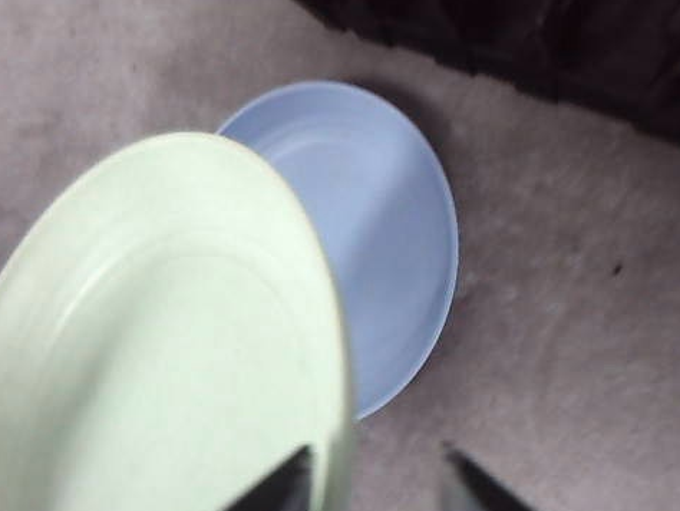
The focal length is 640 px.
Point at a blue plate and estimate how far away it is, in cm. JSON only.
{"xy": [363, 171], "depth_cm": 38.5}
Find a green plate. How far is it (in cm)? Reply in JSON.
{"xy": [155, 352], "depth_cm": 19.3}
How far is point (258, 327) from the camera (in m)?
0.17
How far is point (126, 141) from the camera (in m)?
0.47
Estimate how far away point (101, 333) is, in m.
0.21
